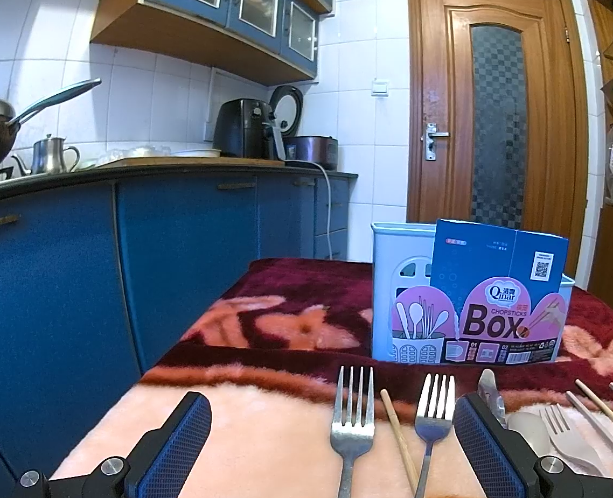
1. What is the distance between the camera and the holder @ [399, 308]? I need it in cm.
24.8 cm.
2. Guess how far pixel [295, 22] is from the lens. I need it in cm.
Roughly 134.5 cm from the viewpoint.
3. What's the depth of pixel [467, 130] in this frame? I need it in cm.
Maybe 131.9 cm.
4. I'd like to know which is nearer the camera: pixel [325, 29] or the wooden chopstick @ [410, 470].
The wooden chopstick @ [410, 470] is nearer.
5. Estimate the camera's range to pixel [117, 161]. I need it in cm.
Around 54.8 cm.
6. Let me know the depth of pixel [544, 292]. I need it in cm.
I'd estimate 22.1 cm.
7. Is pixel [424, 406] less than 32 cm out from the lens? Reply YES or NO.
YES
